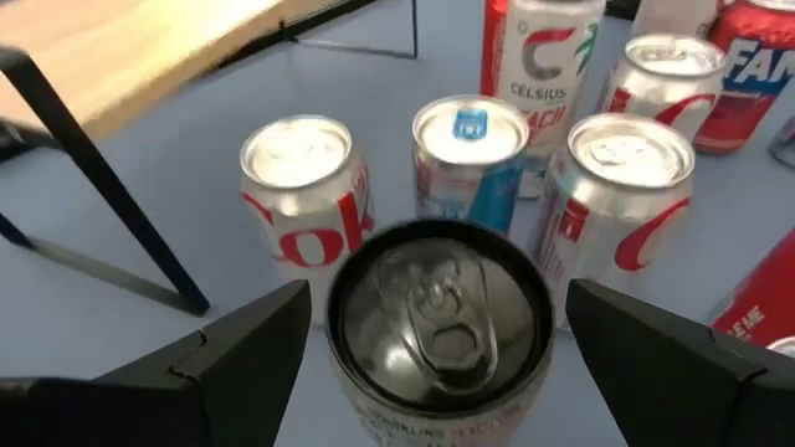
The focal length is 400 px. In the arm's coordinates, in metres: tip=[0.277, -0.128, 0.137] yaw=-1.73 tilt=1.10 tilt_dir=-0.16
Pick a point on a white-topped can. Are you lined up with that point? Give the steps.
White-topped can: pixel (302, 163)
Spot straight below the gripper: (420, 446)
Offset right in the image ≈ -0.052 m
Offset up in the image ≈ 0.080 m
Image right, in the arm's axes = (cos(yaw), sin(yaw)) = (cos(-1.73), sin(-1.73)) = (-0.159, -0.987)
Image up, in the arm's axes = (-sin(yaw), cos(yaw)) = (0.987, -0.159)
Move = offset right × image right + offset up × image up = -0.052 × (-0.159, -0.987) + 0.080 × (0.987, -0.159) = (0.087, 0.039) m
Goal = tip + move = (0.277, -0.128) + (0.087, 0.039) = (0.364, -0.089) m
Length of the move = √(0.087² + 0.039²) = 0.095 m
Lined up (within 0.02 m)? 0.095 ≥ 0.02, so no
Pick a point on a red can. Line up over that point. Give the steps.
Red can: pixel (752, 32)
Spot straight below the gripper: (420, 446)
Offset right in the image ≈ 0.243 m
Offset up in the image ≈ 0.236 m
Image right, in the arm's axes = (cos(yaw), sin(yaw)) = (cos(-1.73), sin(-1.73)) = (-0.159, -0.987)
Image up, in the arm's axes = (-sin(yaw), cos(yaw)) = (0.987, -0.159)
Move = offset right × image right + offset up × image up = 0.243 × (-0.159, -0.987) + 0.236 × (0.987, -0.159) = (0.194, -0.277) m
Goal = tip + move = (0.277, -0.128) + (0.194, -0.277) = (0.471, -0.405) m
Length of the move = √(0.194² + (-0.277)²) = 0.338 m
Already lined up (within 0.02 m)? 0.338 ≥ 0.02, so no
